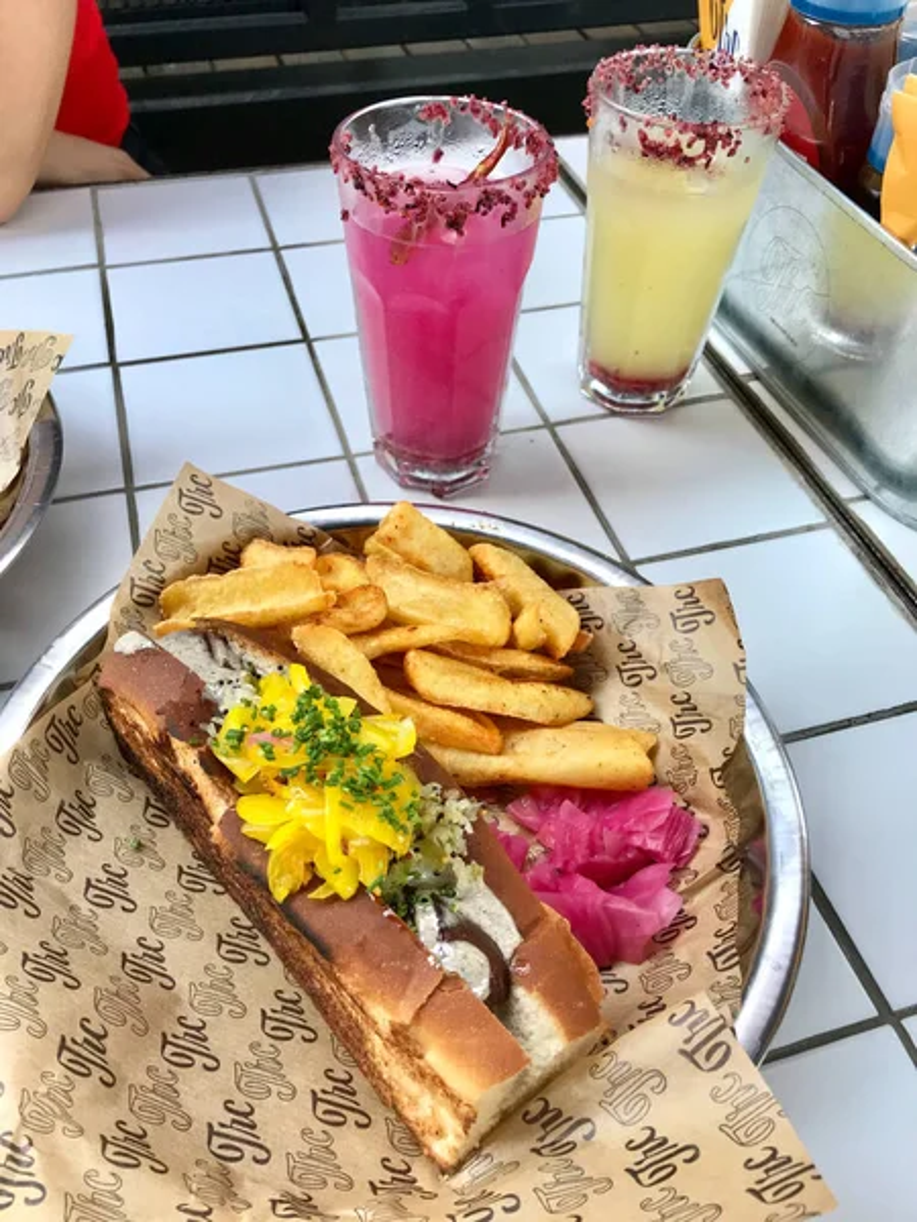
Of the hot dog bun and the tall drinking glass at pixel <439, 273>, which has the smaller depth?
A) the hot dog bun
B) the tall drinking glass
A) the hot dog bun

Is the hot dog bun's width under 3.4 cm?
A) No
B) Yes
A) No

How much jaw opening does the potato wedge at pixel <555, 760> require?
1.7 cm

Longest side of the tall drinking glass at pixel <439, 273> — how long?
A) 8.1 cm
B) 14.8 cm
B) 14.8 cm

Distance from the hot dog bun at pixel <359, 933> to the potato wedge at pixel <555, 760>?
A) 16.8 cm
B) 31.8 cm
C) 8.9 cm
C) 8.9 cm

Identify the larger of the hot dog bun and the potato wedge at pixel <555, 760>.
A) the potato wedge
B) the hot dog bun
B) the hot dog bun

